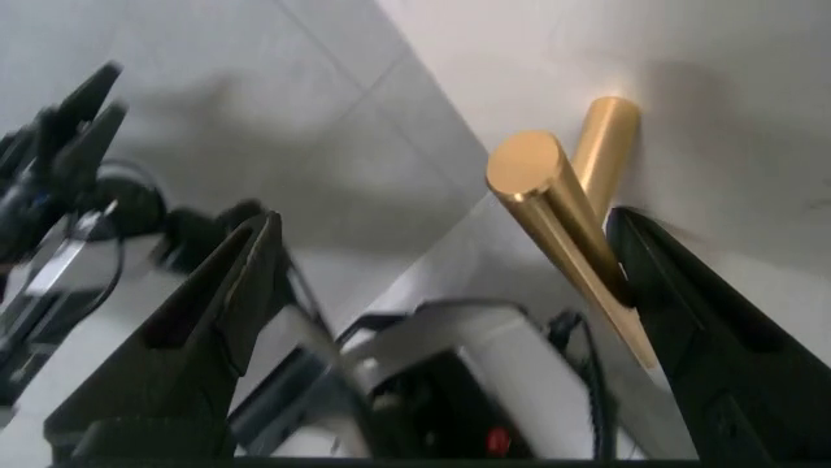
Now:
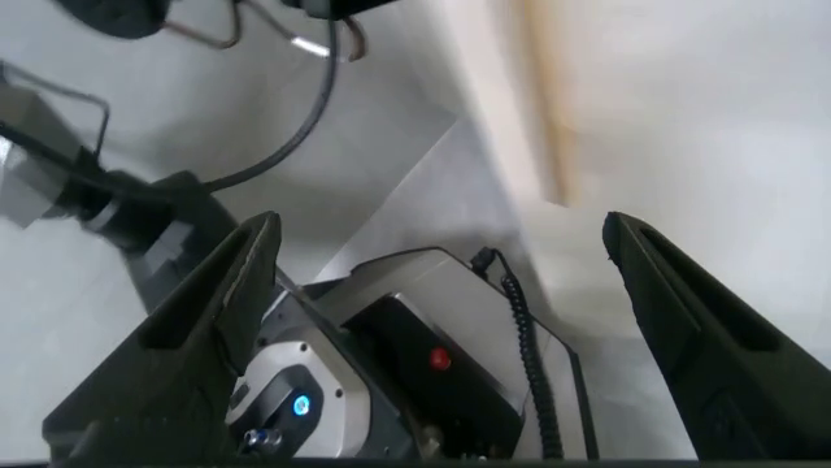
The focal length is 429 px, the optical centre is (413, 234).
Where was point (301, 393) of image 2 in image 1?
out of view
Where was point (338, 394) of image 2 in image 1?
out of view
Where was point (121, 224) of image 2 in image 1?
[182, 264]
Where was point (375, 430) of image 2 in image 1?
out of view
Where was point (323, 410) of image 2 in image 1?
out of view
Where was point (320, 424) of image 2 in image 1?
out of view
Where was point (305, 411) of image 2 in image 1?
out of view
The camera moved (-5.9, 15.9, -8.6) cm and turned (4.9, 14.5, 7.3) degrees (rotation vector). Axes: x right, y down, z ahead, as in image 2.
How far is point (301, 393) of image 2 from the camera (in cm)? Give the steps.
Match in image 1: out of view, so can't triangulate
Depth by eye ≈ 48.4 cm
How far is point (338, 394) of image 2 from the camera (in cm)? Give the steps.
Match in image 1: out of view, so can't triangulate
Depth by eye ≈ 46.3 cm
